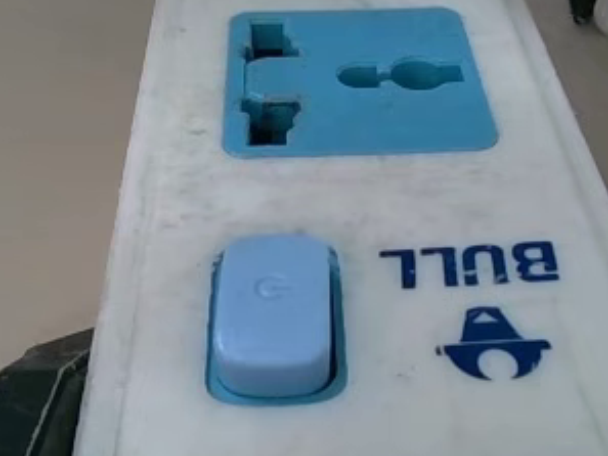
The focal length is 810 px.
Would placing the power strip at (x=389, y=395) require less free space than placing the light blue switch at (x=273, y=313)? No
When resizing the outline of the light blue switch at (x=273, y=313) to match the power strip at (x=389, y=395), would a scale factor below 1 be an error? Yes
